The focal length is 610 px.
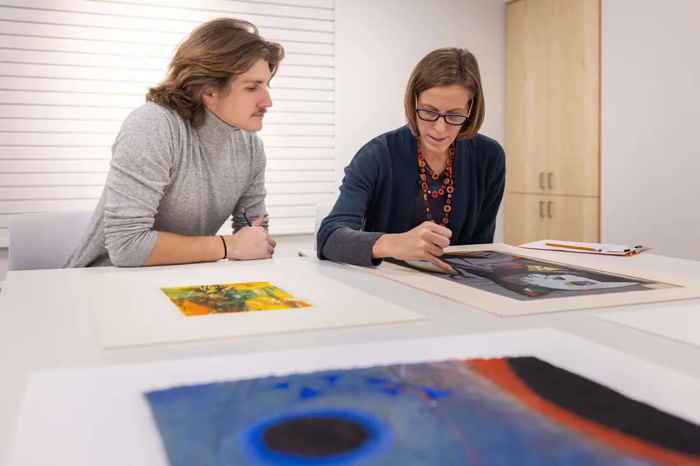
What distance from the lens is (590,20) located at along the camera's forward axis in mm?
3342

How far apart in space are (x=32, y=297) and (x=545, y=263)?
3.22 ft

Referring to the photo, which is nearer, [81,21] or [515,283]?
[515,283]

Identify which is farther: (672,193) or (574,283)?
(672,193)

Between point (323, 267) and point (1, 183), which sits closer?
point (323, 267)

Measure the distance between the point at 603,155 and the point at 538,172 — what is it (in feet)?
1.74

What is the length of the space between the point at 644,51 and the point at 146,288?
286 cm

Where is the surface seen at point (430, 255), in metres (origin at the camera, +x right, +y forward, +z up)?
(0.16, 1.24, -0.05)

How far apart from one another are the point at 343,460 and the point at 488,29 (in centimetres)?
404

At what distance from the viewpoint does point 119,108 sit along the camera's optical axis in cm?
327

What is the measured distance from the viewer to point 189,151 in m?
1.64

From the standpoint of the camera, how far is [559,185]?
11.9ft

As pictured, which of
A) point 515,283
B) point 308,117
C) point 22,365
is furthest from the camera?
point 308,117

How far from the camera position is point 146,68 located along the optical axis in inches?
130

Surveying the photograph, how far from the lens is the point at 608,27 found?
10.6ft

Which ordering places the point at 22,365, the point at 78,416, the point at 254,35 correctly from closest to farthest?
1. the point at 78,416
2. the point at 22,365
3. the point at 254,35

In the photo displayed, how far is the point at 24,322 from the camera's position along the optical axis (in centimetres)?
83

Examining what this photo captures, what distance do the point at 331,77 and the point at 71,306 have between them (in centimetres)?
300

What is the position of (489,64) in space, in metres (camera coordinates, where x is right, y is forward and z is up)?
(0.93, 4.07, 1.13)

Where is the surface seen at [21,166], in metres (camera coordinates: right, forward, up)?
(-1.68, 3.12, 0.34)

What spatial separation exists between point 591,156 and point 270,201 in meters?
1.84

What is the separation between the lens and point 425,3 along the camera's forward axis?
154 inches

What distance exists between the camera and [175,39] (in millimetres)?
3357
